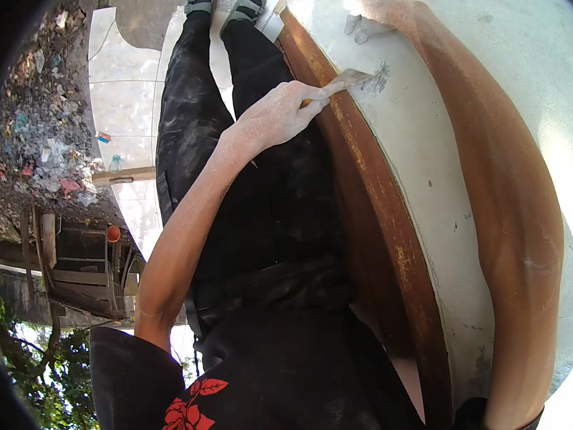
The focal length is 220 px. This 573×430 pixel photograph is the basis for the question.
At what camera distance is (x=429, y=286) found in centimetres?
19.7

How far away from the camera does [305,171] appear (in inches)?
14.42

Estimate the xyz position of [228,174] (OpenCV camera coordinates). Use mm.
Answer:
(-63, -43, 229)

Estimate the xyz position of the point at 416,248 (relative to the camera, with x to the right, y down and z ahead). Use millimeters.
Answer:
(146, 38, 217)

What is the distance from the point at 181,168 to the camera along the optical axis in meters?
0.313

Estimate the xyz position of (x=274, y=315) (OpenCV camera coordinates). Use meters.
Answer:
(-0.018, 0.129, 0.265)

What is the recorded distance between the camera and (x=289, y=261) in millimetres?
317

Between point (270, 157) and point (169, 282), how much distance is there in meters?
0.238

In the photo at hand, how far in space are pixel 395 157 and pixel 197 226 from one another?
244mm

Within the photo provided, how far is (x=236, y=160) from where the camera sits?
8.99 inches

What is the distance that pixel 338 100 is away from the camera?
32.5cm

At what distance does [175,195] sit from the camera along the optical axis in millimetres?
308

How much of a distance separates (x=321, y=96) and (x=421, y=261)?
233 mm

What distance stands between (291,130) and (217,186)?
107mm

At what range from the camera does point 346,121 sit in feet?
1.019

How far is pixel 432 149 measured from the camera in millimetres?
194

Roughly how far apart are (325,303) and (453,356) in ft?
0.649
